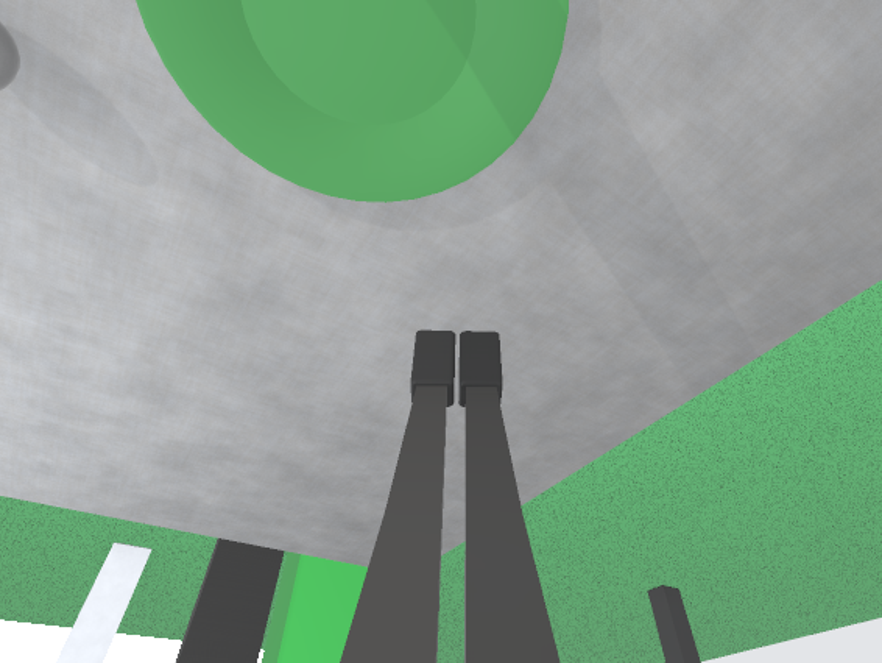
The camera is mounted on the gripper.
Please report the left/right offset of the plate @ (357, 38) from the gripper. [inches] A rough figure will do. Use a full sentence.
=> Measured sideways from the fingers, the position of the plate @ (357, 38) is 2 inches to the left.
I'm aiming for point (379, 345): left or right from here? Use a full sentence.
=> The side of the gripper that point (379, 345) is on is the left.
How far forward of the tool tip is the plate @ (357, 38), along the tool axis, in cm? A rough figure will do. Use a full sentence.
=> Counting only the direction the gripper points, the plate @ (357, 38) is ahead of the jaw tips by 19 centimetres.
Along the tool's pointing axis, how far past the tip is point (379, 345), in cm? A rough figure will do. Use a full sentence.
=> The fingertips would draw level with point (379, 345) after a forward move of 20 centimetres.
